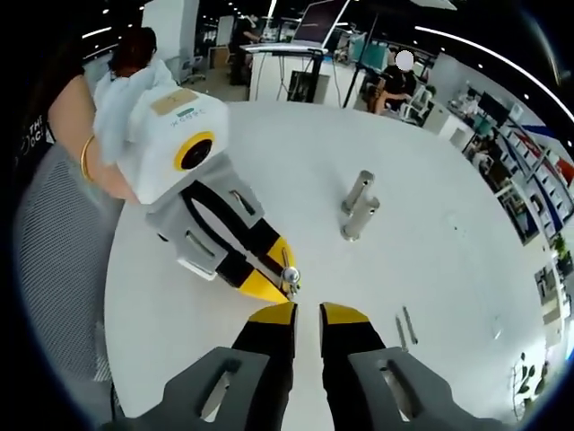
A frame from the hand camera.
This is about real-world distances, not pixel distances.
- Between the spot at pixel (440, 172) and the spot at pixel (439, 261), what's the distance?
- about 12.8 in
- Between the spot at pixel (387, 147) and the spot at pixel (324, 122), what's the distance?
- about 6.7 in
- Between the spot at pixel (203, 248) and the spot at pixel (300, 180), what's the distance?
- about 7.6 in
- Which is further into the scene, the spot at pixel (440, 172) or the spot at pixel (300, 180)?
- the spot at pixel (440, 172)
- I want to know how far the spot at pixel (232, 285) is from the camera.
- about 5.0 in
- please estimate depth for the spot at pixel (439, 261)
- about 9.2 in
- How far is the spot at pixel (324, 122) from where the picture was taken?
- about 16.7 in
